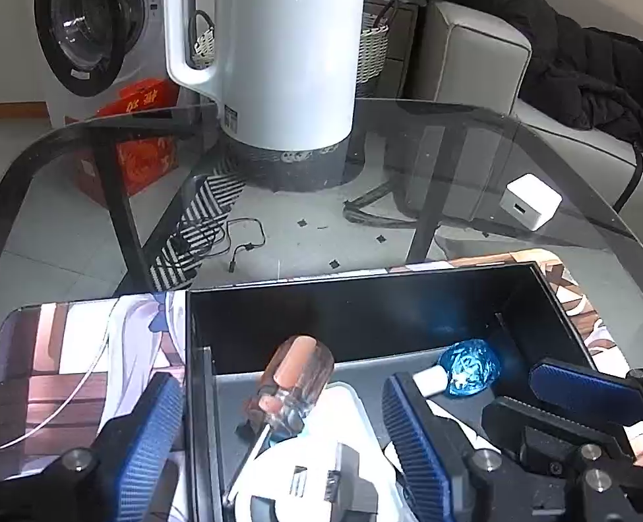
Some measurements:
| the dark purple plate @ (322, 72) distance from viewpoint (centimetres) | Not in view |
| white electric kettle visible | 1 |
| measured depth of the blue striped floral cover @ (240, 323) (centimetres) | No blue striped floral cover in this image |
